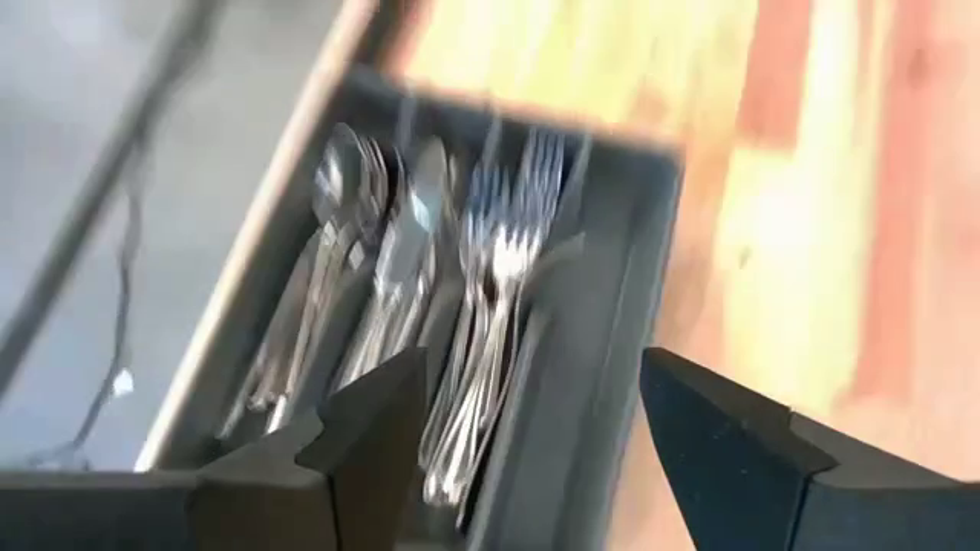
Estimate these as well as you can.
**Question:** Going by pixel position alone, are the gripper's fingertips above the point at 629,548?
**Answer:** Yes.

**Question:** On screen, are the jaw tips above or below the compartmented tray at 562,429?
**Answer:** Above.

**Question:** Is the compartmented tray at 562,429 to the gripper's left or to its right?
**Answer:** Right.

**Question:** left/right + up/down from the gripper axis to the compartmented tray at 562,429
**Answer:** 31 mm right, then 131 mm down.

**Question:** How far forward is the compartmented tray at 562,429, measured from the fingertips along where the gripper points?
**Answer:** Approximately 153 mm.

